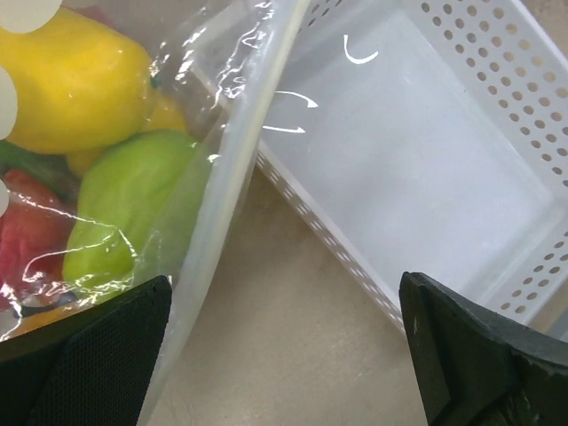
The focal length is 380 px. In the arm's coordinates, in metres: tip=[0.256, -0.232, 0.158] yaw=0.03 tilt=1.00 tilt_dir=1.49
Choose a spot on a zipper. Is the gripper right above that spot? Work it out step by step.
Zipper: pixel (240, 151)
Spot straight below the gripper: (264, 277)
Offset right in the picture ≈ -0.021 m
Offset up in the picture ≈ 0.045 m
Picture right, in the arm's axes = (cos(yaw), sin(yaw)) = (cos(0.03), sin(0.03)) = (1.000, 0.030)
Picture up, in the arm's axes = (-sin(yaw), cos(yaw)) = (-0.030, 1.000)
Move = offset right × picture right + offset up × picture up = -0.021 × (1.000, 0.030) + 0.045 × (-0.030, 1.000) = (-0.022, 0.044) m
New position = tip + move = (0.256, -0.232) + (-0.022, 0.044) = (0.234, -0.188) m
Distance to move = √((-0.022)² + 0.044²) = 0.049 m
Lined up (within 0.02 m)? 0.049 ≥ 0.02, so no
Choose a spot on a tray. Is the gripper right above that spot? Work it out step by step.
Tray: pixel (550, 133)
Spot straight below the gripper: (264, 277)
Offset right in the picture ≈ 0.225 m
Offset up in the picture ≈ 0.114 m
Picture right, in the arm's axes = (cos(yaw), sin(yaw)) = (cos(0.03), sin(0.03)) = (1.000, 0.030)
Picture up, in the arm's axes = (-sin(yaw), cos(yaw)) = (-0.030, 1.000)
Move = offset right × picture right + offset up × picture up = 0.225 × (1.000, 0.030) + 0.114 × (-0.030, 1.000) = (0.222, 0.121) m
New position = tip + move = (0.256, -0.232) + (0.222, 0.121) = (0.478, -0.111) m
Distance to move = √(0.222² + 0.121²) = 0.253 m
Lined up (within 0.02 m)? 0.253 ≥ 0.02, so no
